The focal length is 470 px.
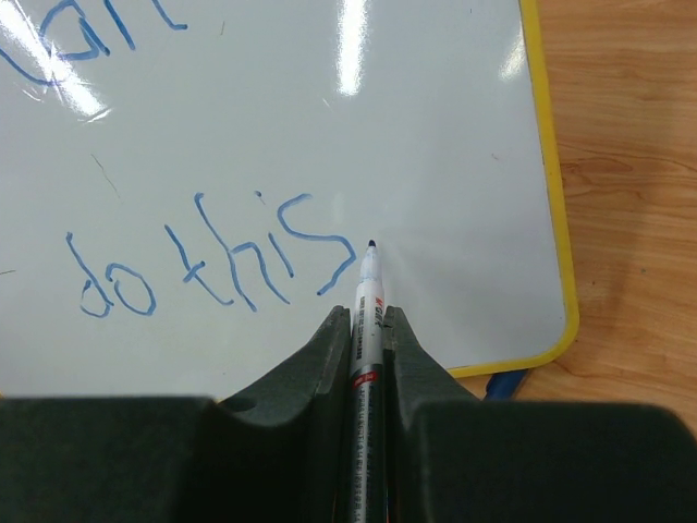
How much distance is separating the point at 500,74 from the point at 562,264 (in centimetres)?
8.2

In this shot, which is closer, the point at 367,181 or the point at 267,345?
the point at 367,181

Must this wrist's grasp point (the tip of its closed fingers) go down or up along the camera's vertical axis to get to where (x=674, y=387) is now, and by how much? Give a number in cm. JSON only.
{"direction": "down", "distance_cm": 4.2}

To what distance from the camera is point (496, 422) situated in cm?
3.3

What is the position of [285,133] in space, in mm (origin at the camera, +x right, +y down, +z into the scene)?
(-25, -51, 191)

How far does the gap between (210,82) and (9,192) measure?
12.1cm

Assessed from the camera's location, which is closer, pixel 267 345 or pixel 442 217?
pixel 442 217

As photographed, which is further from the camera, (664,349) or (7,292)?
(7,292)

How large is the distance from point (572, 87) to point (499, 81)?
0.18 metres

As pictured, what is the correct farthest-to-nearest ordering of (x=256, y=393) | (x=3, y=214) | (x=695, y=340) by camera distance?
(x=3, y=214) → (x=695, y=340) → (x=256, y=393)

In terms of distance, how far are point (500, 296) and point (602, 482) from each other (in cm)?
18.1

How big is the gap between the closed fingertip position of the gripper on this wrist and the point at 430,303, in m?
0.07

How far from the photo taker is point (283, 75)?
18.0 centimetres

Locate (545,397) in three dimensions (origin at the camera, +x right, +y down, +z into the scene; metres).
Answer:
(0.101, 0.070, 0.232)

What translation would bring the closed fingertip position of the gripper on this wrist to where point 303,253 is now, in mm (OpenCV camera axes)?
(-27, -22, 67)

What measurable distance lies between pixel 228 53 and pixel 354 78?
4.9 cm

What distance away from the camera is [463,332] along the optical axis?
0.22 metres

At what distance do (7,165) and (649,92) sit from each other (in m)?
0.36

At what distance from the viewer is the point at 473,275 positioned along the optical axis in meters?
0.20

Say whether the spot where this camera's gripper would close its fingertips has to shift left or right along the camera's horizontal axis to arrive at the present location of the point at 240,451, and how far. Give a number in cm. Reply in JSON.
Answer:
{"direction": "left", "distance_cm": 1.8}

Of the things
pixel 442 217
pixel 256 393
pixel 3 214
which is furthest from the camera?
pixel 3 214

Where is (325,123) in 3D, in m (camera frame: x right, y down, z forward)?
(-0.009, -0.054, 0.185)

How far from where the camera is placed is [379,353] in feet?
0.38

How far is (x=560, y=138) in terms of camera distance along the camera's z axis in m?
0.29

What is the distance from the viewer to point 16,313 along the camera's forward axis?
10.62 inches

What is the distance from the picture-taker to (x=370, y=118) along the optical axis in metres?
0.18

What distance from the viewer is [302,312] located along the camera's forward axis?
0.23 meters
